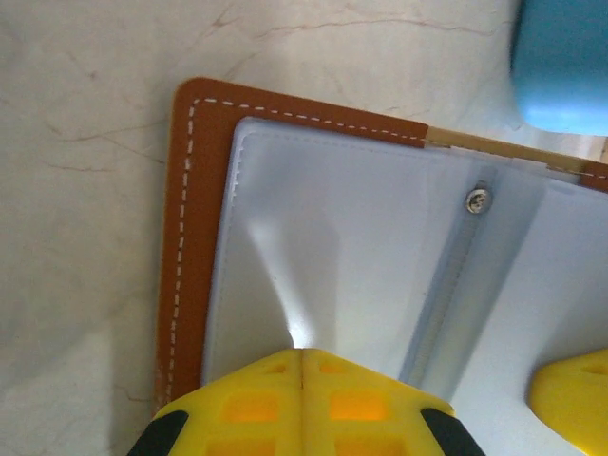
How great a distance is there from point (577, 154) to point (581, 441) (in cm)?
35.2

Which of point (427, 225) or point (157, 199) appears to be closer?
point (157, 199)

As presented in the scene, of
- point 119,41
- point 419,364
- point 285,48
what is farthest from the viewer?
point 419,364

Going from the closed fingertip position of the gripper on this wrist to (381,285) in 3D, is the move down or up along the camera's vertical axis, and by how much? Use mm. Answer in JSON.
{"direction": "up", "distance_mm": 21}

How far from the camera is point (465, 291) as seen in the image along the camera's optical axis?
0.336ft

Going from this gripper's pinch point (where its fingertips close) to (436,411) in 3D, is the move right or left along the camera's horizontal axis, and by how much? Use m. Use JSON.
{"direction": "right", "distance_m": 0.022}

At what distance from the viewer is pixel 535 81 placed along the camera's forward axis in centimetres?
16.8

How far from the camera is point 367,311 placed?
98 mm

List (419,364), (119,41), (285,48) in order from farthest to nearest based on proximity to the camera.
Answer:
(419,364) > (285,48) > (119,41)

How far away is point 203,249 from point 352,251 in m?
0.036

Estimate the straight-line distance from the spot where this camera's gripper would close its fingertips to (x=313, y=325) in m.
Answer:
0.012

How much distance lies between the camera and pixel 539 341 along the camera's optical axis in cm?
9.9

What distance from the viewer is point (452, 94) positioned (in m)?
0.143

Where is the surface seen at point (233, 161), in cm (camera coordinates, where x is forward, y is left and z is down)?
(6.8, 1.2, -1.2)

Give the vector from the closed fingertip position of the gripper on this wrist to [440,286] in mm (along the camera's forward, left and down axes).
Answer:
(12, -39, -19)

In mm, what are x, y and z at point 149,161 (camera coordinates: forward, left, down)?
(67, 27, -12)

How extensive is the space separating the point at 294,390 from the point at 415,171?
0.056m

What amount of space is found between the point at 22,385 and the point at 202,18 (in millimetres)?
70

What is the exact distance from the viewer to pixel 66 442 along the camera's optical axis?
0.068 meters

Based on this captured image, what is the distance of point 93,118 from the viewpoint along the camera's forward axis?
0.192 ft

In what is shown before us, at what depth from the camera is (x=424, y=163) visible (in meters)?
0.090

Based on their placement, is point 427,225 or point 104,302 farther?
point 427,225

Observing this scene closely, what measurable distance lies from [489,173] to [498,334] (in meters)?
0.043

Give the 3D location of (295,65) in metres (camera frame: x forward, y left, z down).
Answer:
(0.085, 0.001, -0.038)

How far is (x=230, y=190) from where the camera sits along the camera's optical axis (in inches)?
2.74

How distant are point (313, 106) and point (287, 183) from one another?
1.6cm

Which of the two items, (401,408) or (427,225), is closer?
(401,408)
